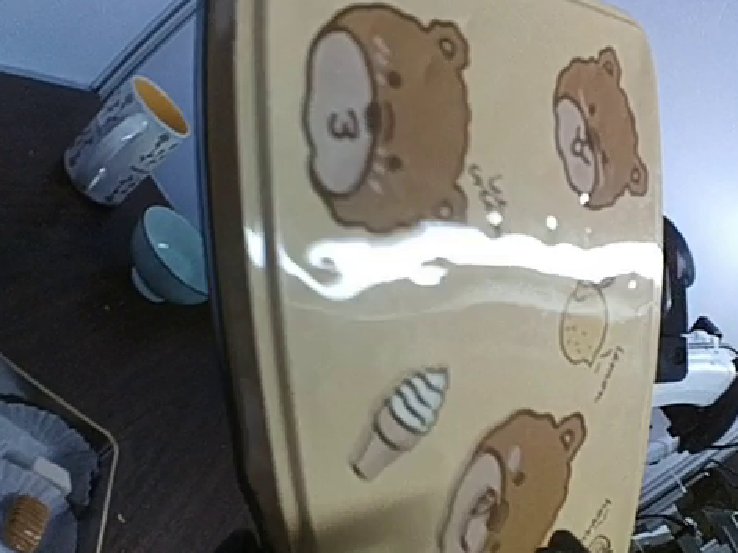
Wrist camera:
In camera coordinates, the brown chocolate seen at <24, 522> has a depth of 21.2 cm.
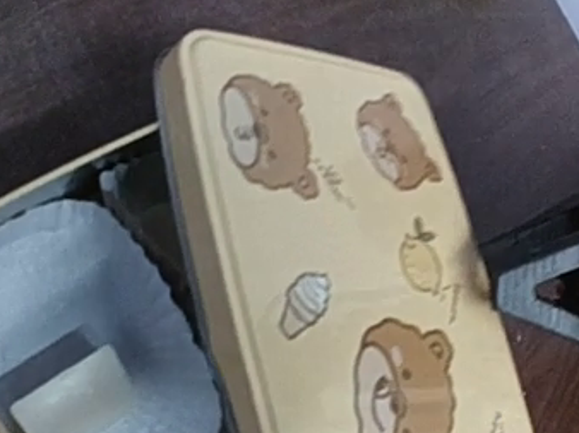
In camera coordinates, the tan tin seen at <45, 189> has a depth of 15.0 cm.
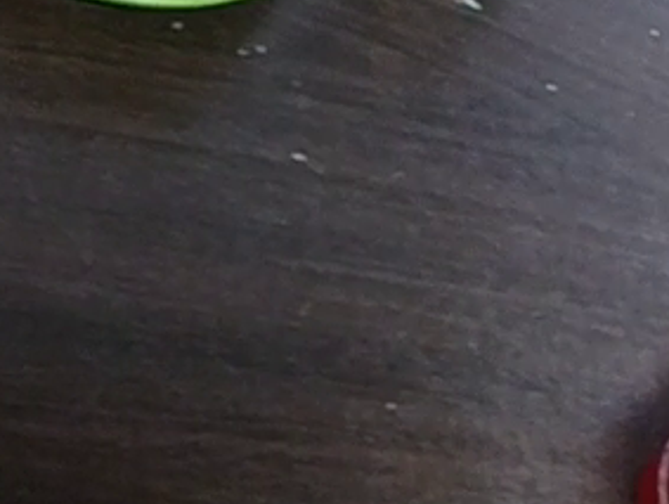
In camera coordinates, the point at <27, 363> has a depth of 20.1 cm.
